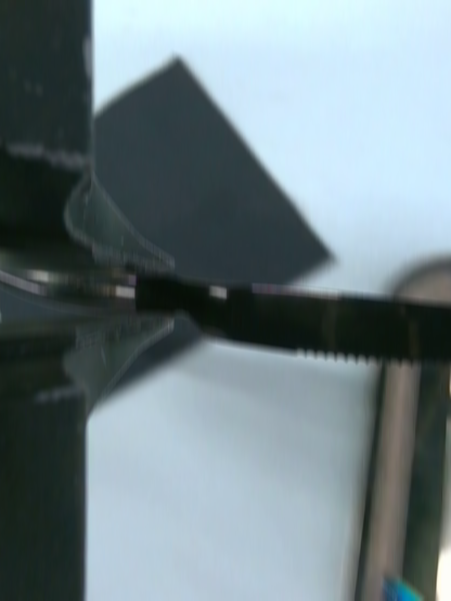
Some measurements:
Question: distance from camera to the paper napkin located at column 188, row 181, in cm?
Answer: 28.0

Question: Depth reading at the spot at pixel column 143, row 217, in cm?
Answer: 27.9

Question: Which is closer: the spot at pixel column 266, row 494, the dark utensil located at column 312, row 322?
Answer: dark utensil located at column 312, row 322

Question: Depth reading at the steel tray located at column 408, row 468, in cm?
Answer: 20.8

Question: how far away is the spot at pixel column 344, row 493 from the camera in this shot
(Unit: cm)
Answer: 21.1

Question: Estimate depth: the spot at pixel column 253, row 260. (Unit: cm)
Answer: 25.5

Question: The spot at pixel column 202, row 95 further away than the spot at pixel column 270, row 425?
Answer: Yes.

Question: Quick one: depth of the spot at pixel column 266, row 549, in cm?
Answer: 20.9

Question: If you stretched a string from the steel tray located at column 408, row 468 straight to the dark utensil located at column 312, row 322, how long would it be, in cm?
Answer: 12.4

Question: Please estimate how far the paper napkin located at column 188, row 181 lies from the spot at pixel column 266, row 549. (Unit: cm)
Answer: 21.9

